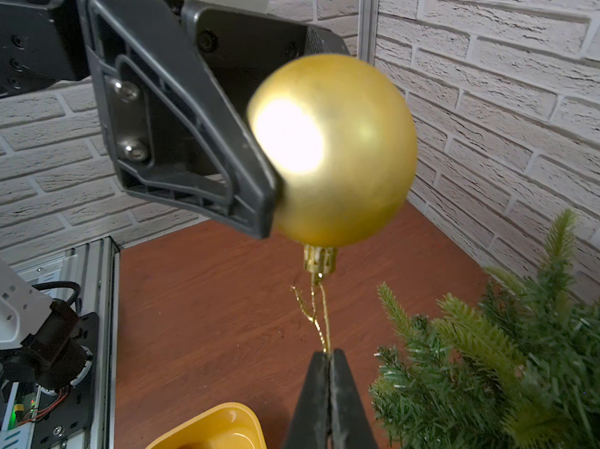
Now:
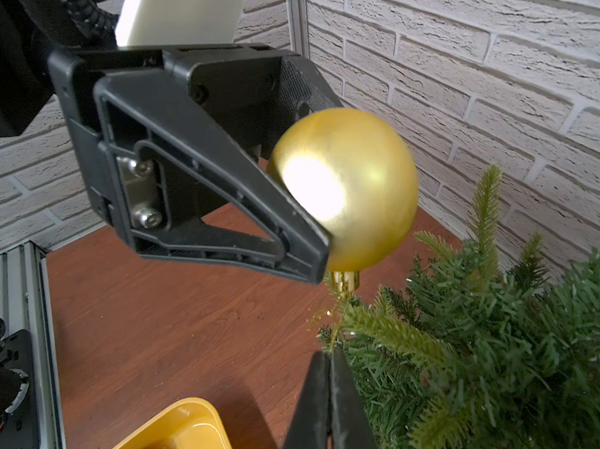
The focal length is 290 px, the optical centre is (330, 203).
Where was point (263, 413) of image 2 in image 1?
hidden
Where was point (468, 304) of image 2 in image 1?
[551, 324]
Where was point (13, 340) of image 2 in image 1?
[85, 320]
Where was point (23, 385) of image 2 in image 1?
[88, 362]
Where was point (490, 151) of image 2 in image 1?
[552, 207]
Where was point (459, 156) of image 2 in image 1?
[516, 209]
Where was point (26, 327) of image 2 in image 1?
[96, 311]
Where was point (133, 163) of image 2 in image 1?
moved
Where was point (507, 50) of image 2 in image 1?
[574, 111]
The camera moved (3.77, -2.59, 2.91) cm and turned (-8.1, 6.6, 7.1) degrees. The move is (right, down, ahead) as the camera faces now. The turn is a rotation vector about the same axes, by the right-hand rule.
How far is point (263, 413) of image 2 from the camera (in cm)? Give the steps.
Match in image 1: hidden, so can't triangulate
Depth ≈ 42.2 cm
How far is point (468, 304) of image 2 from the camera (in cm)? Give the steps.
Match in image 1: (551, 324)
Lens distortion: small, but non-square pixels can throw off triangulation
Depth ≈ 15.6 cm
